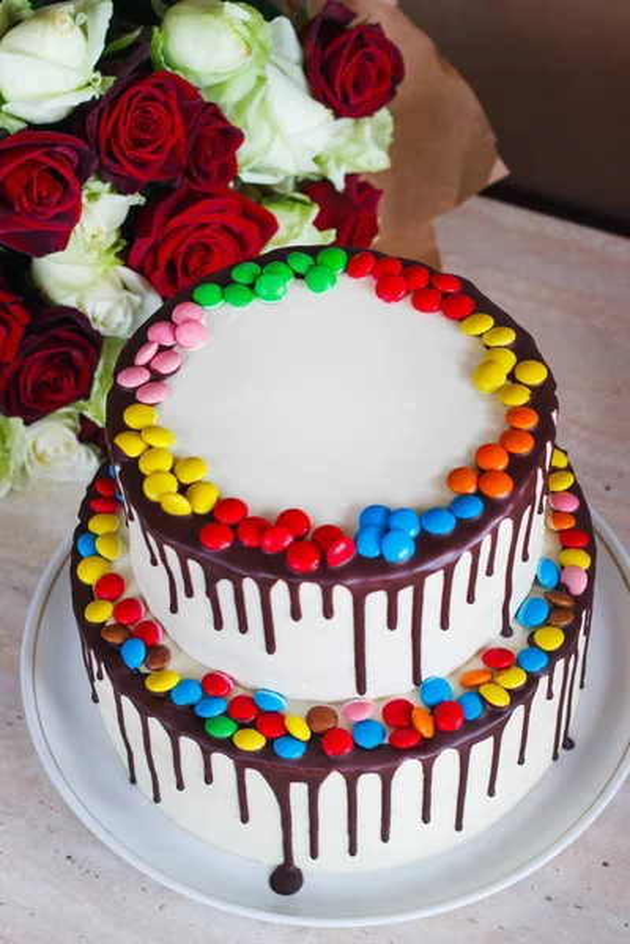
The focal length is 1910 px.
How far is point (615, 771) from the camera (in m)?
0.820
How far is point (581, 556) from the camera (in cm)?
81.4
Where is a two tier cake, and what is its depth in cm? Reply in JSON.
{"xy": [333, 564], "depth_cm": 71.3}
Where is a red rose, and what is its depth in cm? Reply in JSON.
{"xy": [197, 236], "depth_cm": 88.4}
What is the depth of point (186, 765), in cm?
78.4
